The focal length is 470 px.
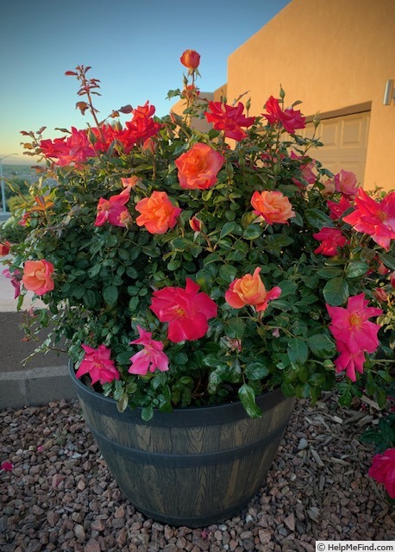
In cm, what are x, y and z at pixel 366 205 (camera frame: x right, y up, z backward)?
(41, 17, -113)

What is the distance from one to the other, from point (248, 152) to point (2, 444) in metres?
1.71

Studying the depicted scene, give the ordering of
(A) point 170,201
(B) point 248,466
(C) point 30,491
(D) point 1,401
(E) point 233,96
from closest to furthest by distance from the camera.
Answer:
(A) point 170,201
(B) point 248,466
(C) point 30,491
(D) point 1,401
(E) point 233,96

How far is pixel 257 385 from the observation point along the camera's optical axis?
127cm

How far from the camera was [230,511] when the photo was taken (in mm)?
1630

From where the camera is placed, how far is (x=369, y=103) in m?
4.88

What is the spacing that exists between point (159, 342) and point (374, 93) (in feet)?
14.8

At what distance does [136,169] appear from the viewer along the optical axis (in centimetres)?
135

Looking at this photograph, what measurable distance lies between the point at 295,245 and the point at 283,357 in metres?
0.47

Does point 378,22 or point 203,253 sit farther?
point 378,22

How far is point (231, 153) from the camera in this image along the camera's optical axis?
4.53 ft

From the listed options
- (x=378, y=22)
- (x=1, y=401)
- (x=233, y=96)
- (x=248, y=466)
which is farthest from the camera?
(x=233, y=96)

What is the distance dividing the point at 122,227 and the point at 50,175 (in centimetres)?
42

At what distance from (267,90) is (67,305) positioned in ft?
23.1

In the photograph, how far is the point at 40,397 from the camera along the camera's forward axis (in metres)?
2.41

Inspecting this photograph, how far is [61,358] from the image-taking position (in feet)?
8.41

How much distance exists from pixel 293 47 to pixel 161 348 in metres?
6.57

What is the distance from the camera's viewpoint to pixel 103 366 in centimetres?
134

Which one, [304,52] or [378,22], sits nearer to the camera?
[378,22]

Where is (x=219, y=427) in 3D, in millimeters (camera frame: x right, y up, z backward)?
(64, -439, -1354)

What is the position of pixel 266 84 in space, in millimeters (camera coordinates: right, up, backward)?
(1144, 3161, -7699)

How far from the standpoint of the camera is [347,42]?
17.2 ft

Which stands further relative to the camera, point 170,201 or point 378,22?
point 378,22
